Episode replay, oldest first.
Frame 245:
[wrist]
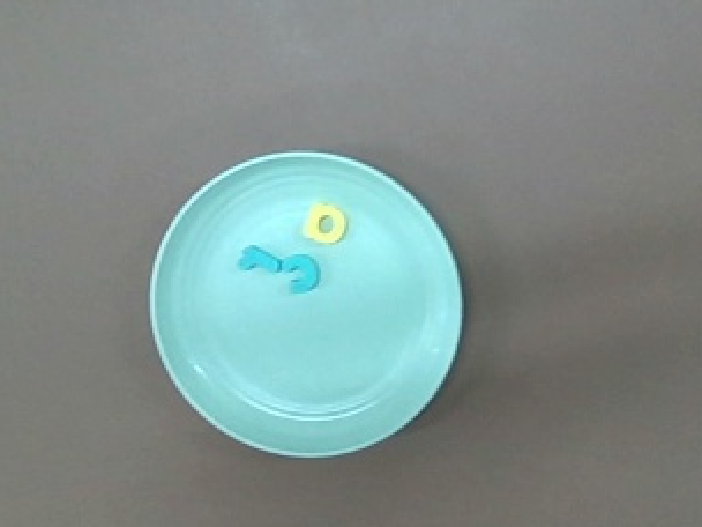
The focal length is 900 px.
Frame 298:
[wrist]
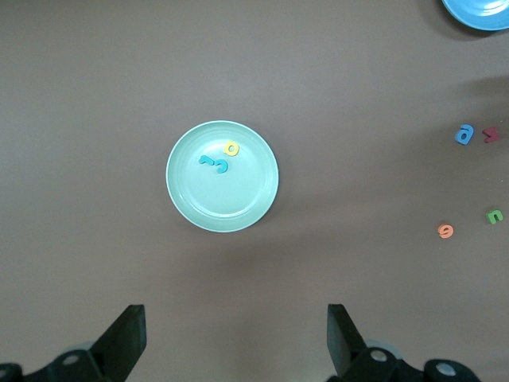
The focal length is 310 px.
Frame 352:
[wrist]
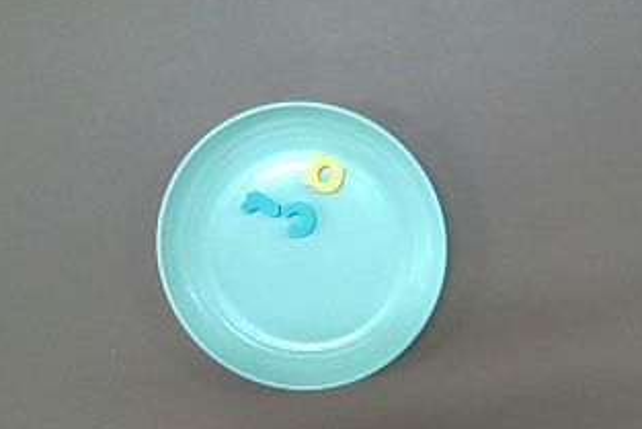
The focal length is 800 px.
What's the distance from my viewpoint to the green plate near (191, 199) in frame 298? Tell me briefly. 56.6 centimetres or so.
